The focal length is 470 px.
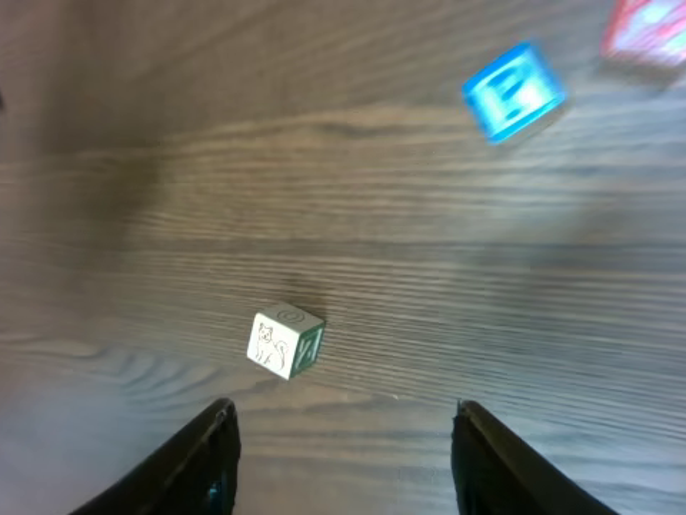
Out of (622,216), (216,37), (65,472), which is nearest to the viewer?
(622,216)

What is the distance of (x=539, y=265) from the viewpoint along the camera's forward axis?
217mm

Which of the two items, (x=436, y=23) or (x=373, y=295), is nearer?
(x=436, y=23)

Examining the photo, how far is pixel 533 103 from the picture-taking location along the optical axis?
0.593 feet

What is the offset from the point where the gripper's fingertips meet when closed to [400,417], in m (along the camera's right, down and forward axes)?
(0.033, 0.056, 0.167)

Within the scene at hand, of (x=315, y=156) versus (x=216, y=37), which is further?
(x=216, y=37)

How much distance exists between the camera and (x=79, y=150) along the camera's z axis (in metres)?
0.364

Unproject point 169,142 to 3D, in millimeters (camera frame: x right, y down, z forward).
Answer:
(-119, -79, 317)

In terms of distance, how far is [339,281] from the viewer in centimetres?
26.9

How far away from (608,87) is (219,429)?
202 millimetres

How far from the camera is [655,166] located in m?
0.190

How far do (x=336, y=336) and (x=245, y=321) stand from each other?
0.225 feet

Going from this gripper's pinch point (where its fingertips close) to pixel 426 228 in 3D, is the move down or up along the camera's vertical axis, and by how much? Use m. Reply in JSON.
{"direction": "up", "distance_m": 0.050}

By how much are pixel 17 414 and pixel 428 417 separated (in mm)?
435

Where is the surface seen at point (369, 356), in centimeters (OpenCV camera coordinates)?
(1.5, 5.7, 26.6)

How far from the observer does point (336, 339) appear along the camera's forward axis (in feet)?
0.902

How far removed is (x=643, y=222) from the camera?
195mm

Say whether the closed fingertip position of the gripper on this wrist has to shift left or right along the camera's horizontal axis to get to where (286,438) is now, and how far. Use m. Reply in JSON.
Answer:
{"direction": "left", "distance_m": 0.037}

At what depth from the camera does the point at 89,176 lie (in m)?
0.362

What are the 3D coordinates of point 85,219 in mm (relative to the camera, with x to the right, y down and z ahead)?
(-207, -30, 371)

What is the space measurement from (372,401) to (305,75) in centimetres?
19.1

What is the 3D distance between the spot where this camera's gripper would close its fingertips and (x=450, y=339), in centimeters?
15.8

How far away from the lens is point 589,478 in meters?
0.219

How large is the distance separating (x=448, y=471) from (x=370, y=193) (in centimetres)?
15.7

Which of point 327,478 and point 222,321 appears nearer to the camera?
point 327,478

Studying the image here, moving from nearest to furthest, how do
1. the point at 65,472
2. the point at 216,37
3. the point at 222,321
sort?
the point at 216,37, the point at 222,321, the point at 65,472

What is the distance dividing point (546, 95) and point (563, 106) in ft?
0.103
